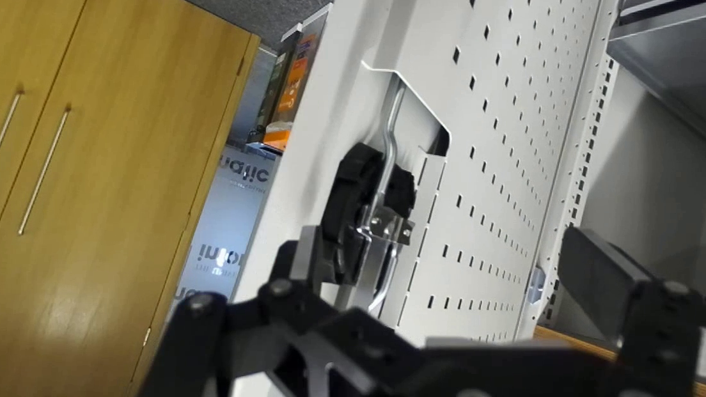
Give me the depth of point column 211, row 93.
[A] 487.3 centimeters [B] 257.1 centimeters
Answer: [B]
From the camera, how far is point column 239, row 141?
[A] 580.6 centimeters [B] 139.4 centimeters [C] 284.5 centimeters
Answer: [C]
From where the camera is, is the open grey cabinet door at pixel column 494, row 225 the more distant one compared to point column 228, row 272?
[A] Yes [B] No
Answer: [B]
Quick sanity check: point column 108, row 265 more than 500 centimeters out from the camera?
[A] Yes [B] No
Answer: [B]
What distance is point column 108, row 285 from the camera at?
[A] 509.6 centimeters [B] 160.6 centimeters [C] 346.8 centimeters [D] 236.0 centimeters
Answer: [D]
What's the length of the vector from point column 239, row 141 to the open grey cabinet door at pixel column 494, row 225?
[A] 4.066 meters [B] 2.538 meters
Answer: [B]
